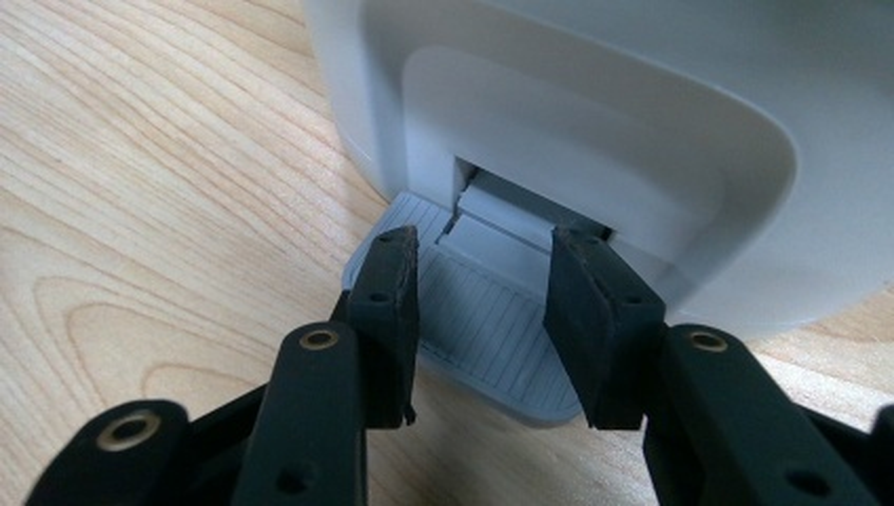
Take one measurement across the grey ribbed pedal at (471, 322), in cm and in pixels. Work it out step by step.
Physical size ~ 2.7 cm
Edges: (435, 364), (509, 280)
Apparent size = sqrt((509 - 435)**2 + (364 - 280)**2) = 112 px
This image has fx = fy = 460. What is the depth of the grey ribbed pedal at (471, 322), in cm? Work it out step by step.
Depth = focal length * physical size / apparent size = 460 * 2.7 / 112 = 11.1 cm
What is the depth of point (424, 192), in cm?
12.6
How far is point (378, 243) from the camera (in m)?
0.091
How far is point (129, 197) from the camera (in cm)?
13.9
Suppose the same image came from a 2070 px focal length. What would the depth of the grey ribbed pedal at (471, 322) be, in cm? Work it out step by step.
Depth = focal length * physical size / apparent size = 2070 * 2.7 / 112 = 49.9 cm
